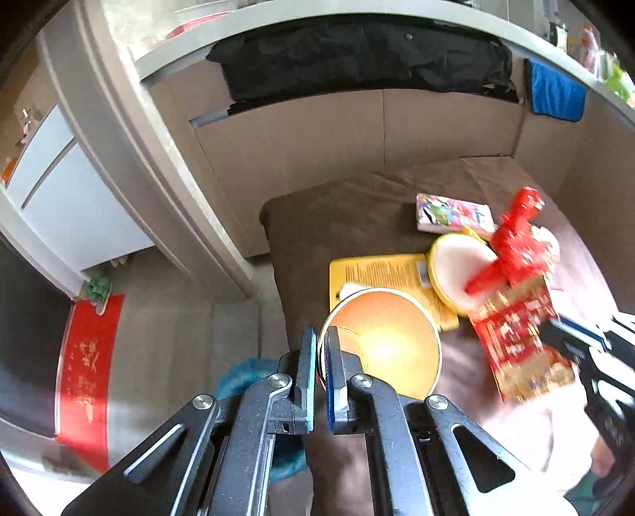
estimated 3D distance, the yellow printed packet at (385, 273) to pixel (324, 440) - 0.192 m
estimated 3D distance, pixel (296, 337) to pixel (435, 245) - 0.193 m
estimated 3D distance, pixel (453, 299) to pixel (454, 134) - 0.510 m
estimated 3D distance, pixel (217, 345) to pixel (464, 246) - 0.813 m
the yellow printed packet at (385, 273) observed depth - 0.275 m
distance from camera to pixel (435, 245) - 0.265 m
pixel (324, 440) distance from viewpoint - 0.190 m
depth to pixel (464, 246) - 0.258 m
